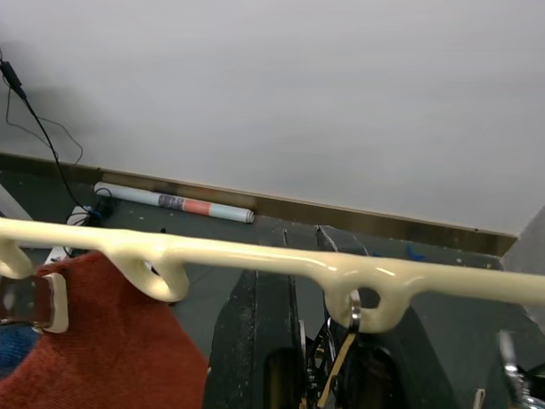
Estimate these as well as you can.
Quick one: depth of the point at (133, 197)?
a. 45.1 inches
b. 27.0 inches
a

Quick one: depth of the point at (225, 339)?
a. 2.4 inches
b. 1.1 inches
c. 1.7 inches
a

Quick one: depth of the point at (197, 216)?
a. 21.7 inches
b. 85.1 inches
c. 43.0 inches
c

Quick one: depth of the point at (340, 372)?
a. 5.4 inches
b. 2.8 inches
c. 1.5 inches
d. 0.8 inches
b

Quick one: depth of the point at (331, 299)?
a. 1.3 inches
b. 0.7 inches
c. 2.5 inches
c

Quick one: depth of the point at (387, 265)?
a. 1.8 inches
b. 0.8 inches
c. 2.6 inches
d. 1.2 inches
c

